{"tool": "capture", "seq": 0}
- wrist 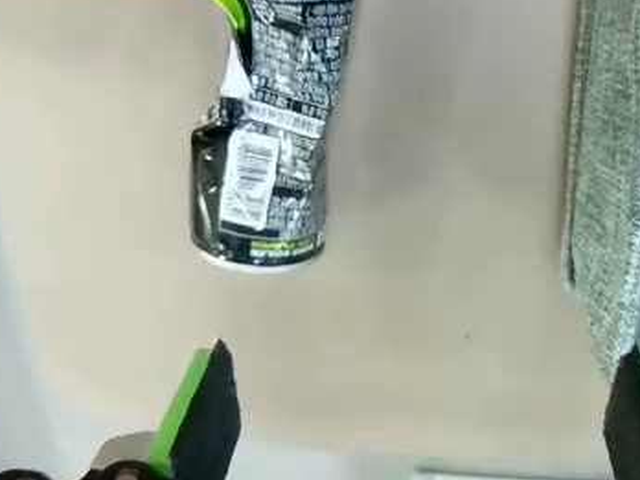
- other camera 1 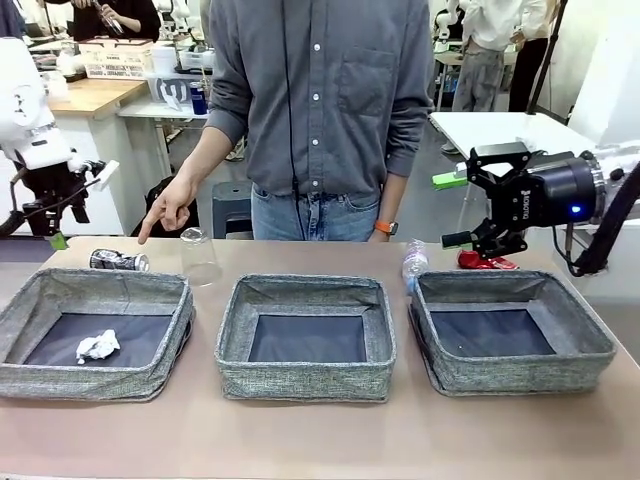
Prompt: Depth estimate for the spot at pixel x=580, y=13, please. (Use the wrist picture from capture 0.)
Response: About 8.7 inches from the camera.

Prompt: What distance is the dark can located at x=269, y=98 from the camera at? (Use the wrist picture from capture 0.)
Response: Its depth is about 8.4 inches.

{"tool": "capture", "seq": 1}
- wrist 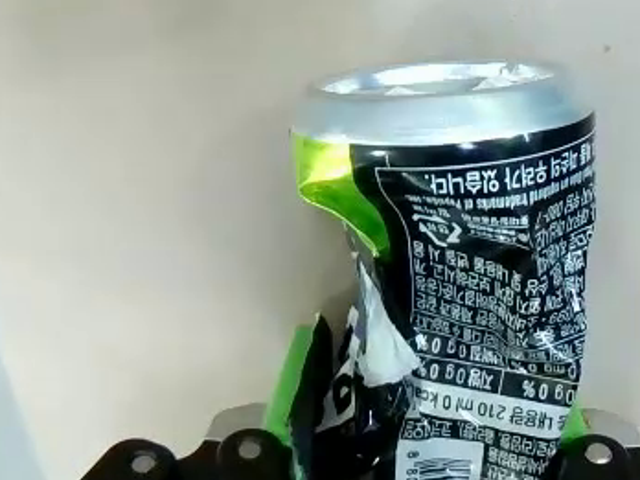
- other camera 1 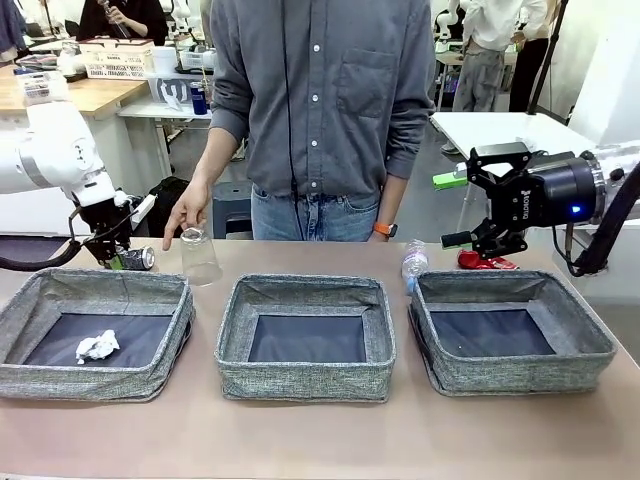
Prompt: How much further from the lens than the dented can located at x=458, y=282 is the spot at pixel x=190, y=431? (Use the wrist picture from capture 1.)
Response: That's about 3.1 inches.

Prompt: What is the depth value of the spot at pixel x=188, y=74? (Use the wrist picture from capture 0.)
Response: Looks like 10.2 inches.

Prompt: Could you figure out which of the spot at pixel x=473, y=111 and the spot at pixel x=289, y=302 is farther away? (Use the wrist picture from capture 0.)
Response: the spot at pixel x=289, y=302

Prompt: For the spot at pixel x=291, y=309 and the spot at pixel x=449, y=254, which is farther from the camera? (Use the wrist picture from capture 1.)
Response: That would be the spot at pixel x=291, y=309.

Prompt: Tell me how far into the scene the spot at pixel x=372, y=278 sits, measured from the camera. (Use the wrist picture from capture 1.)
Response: Roughly 4.1 inches.

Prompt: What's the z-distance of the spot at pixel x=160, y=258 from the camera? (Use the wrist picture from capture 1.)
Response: The spot at pixel x=160, y=258 sits about 6.2 inches away.

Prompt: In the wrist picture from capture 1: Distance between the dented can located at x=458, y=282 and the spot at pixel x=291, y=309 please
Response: It's about 2.6 inches.

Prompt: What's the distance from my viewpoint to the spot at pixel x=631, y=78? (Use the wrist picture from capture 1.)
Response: The camera is 5.1 inches from the spot at pixel x=631, y=78.

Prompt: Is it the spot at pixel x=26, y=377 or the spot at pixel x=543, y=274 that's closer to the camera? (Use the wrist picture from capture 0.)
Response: Going with the spot at pixel x=543, y=274.

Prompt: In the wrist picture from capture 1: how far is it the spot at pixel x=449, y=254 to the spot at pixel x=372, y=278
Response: ~0.5 inches

